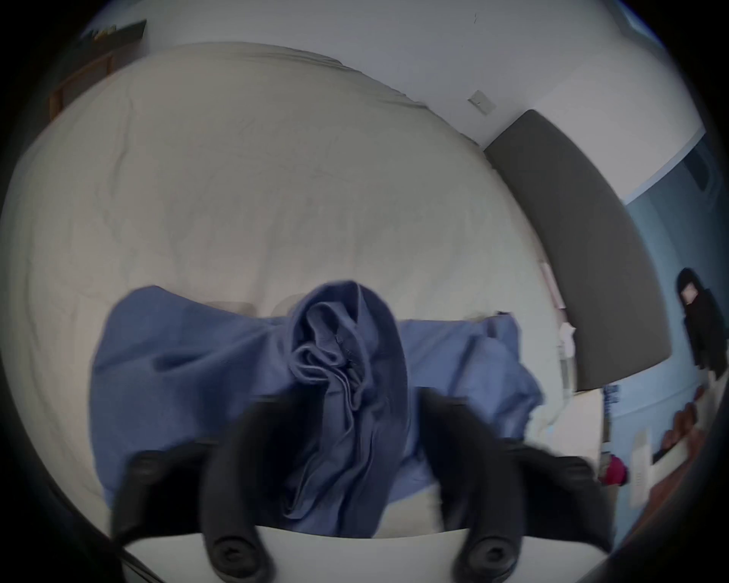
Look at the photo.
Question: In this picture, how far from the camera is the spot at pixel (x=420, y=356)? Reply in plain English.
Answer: The z-distance from the camera to the spot at pixel (x=420, y=356) is 15.5 centimeters.

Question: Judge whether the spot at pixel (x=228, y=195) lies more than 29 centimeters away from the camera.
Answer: No

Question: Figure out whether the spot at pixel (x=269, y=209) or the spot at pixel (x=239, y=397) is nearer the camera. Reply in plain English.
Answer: Comparing the spot at pixel (x=239, y=397) with the spot at pixel (x=269, y=209), the nearer to the camera is the spot at pixel (x=239, y=397).

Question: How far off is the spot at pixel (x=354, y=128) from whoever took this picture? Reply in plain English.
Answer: The camera is separated from the spot at pixel (x=354, y=128) by 33.0 centimeters.

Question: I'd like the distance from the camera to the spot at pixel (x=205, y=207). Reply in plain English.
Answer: In camera coordinates, the spot at pixel (x=205, y=207) has a depth of 14.8 centimeters.

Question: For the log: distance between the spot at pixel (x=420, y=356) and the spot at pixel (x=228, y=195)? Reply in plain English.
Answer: The spot at pixel (x=228, y=195) lies at a distance from the spot at pixel (x=420, y=356) of about 21.9 centimeters.

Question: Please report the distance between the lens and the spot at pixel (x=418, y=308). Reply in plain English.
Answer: Relative to the camera, the spot at pixel (x=418, y=308) sits at a depth of 22.5 centimeters.

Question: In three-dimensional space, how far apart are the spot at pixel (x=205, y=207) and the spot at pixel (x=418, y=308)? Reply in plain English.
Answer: A straight line from the spot at pixel (x=205, y=207) to the spot at pixel (x=418, y=308) would be 23.1 centimeters long.

